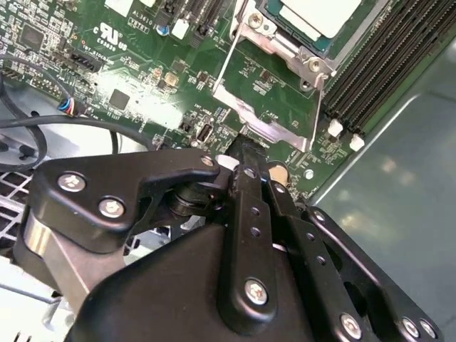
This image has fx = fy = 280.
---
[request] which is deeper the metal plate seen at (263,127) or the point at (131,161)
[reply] The metal plate seen at (263,127).
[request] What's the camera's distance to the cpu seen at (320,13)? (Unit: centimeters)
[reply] 16.2 centimeters.
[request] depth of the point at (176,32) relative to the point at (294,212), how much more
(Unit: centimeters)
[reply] 3.4 centimeters.
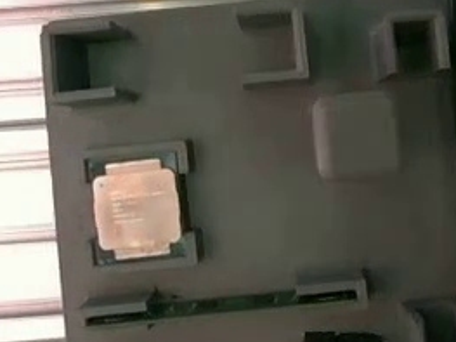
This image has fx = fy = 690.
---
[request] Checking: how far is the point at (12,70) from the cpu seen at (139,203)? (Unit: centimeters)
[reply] 10.4 centimeters.
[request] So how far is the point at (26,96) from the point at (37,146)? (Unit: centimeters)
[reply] 2.8 centimeters.
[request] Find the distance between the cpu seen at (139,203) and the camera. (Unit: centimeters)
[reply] 36.0 centimeters.
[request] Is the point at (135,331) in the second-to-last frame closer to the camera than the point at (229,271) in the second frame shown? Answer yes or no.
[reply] Yes.
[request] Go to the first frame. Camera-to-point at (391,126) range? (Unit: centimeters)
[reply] 19.6 centimeters.
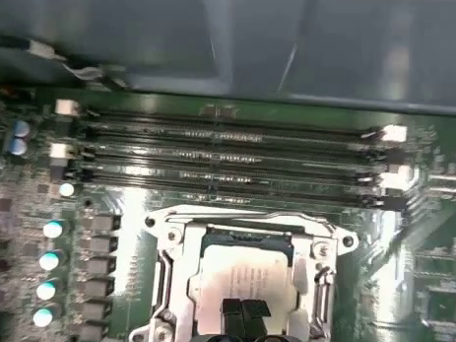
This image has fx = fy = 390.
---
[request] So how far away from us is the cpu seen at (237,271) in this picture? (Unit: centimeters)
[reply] 17.9 centimeters.
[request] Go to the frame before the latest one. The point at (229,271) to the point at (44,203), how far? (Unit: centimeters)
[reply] 10.7 centimeters.
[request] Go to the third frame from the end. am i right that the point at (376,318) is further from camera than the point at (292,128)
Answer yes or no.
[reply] No.
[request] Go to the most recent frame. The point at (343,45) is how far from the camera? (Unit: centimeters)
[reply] 12.2 centimeters.
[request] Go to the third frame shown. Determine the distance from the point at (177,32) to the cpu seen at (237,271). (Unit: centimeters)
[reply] 10.7 centimeters.
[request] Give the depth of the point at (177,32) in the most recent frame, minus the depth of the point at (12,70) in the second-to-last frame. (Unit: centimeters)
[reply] -25.3 centimeters.
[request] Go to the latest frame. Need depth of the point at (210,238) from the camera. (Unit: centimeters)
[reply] 18.4 centimeters.
